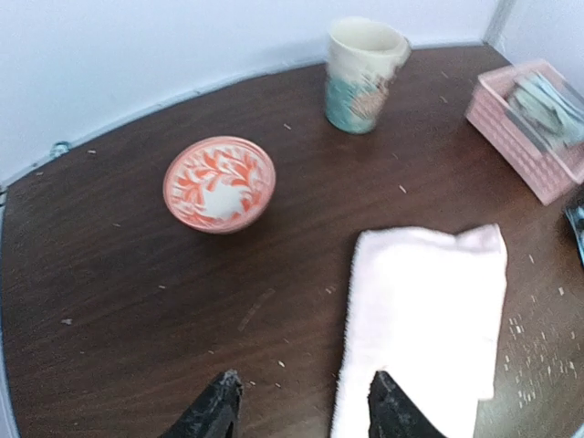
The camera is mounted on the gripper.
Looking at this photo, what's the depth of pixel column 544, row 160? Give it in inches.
Estimated at 13.0in.
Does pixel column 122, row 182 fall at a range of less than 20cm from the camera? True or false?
False.
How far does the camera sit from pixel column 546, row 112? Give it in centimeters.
Maybe 39.4cm.
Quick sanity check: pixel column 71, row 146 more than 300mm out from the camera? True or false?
True.
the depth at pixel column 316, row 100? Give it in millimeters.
It's 440mm away.
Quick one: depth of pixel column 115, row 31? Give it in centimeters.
Depth: 31.8cm.
